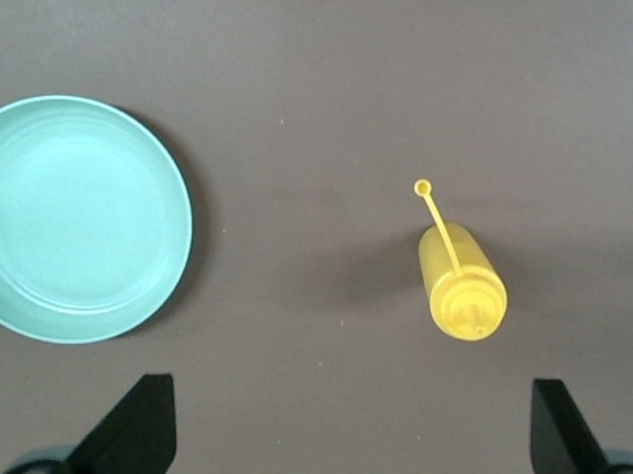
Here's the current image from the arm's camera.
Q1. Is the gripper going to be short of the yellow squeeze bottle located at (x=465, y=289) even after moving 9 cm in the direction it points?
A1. yes

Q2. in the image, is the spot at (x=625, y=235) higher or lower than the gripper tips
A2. higher

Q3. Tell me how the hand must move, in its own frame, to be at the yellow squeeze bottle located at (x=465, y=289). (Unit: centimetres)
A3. right: 5.3 cm, then down: 3.5 cm, then forward: 19.7 cm

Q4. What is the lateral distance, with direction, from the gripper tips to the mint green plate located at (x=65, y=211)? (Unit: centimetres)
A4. left: 25.9 cm

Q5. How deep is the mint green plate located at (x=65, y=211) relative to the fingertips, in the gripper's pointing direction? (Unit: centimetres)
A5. 33.4 cm

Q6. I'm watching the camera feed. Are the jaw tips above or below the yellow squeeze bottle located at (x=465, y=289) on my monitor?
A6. below

